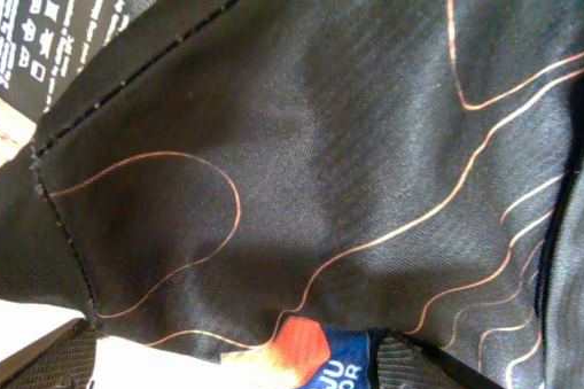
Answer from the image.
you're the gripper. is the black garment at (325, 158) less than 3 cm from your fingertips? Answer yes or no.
No
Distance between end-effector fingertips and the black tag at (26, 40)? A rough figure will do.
3 in
